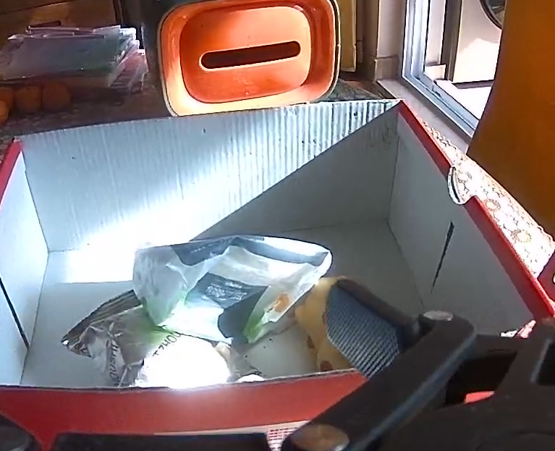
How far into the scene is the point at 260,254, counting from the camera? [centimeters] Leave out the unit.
29.5
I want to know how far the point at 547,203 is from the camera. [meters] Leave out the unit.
0.602
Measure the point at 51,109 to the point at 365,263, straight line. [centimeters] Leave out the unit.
42.5
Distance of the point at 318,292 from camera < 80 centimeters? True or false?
true
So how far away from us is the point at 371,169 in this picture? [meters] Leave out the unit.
0.403
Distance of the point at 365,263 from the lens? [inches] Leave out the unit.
15.8
